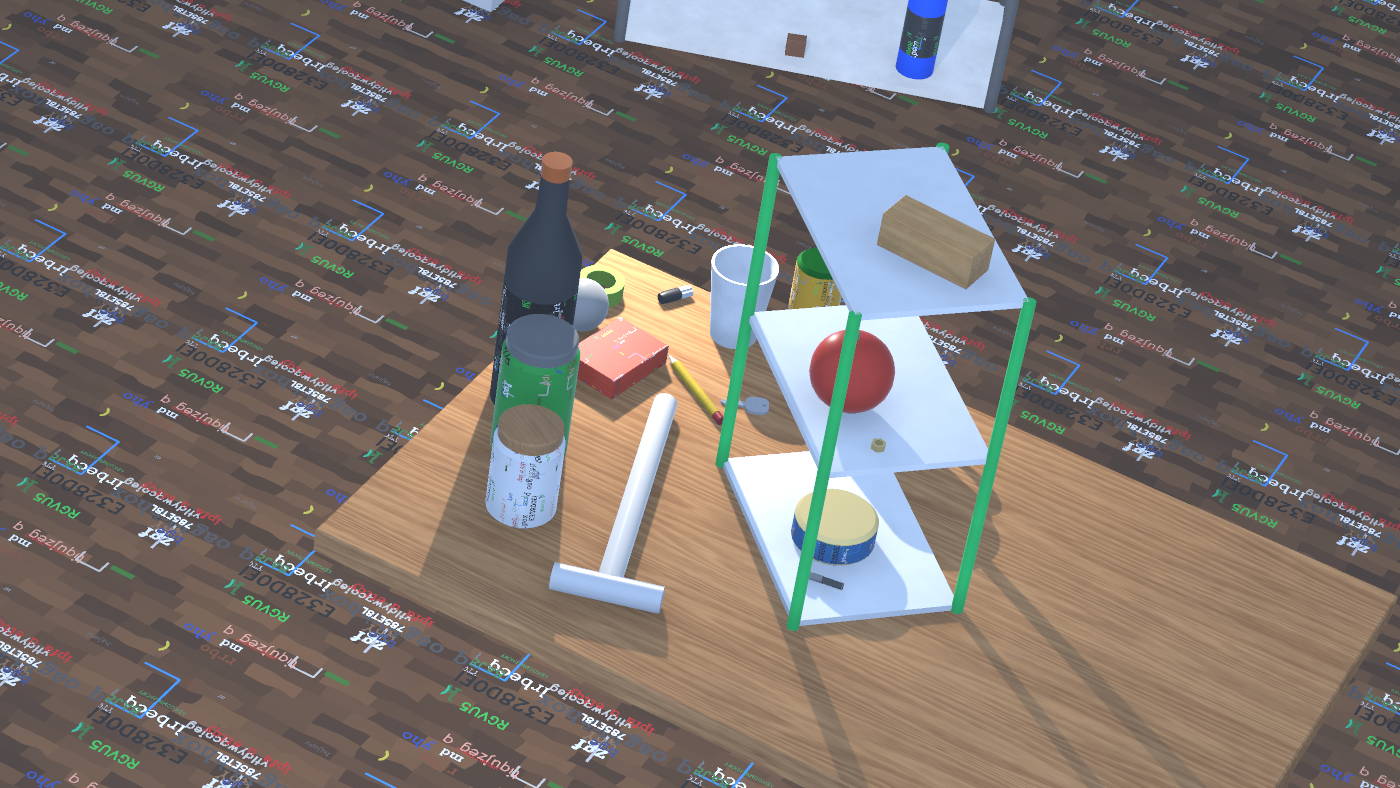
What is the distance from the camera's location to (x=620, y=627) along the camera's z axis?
11.952 ft

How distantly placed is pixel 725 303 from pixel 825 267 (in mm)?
121

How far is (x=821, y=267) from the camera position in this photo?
3915 millimetres

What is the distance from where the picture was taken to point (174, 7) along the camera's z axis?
578.5 cm

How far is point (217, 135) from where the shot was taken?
554.0cm

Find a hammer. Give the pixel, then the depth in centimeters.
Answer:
(625,527), 372.0 centimeters

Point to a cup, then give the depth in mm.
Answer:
(733,291), 3950 mm

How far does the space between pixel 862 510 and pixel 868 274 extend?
0.36 meters

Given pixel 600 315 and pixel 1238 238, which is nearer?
pixel 600 315

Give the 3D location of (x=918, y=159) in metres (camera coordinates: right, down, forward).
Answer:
(0.212, -0.227, 3.643)

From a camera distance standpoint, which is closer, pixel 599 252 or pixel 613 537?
pixel 613 537

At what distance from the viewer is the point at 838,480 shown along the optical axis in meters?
3.85

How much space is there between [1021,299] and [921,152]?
236mm

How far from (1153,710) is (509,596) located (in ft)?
2.08

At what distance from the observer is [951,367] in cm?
533.9

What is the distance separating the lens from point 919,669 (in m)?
3.65

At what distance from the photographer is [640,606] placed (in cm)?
365.4

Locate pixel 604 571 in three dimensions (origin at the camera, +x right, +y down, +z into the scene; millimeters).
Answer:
(-93, 173, 3667)
